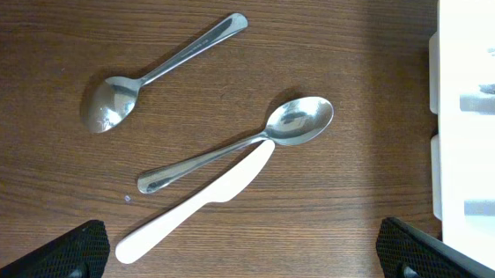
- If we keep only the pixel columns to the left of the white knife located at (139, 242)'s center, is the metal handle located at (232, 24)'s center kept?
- No
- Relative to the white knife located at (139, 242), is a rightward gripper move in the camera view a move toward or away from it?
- Away from
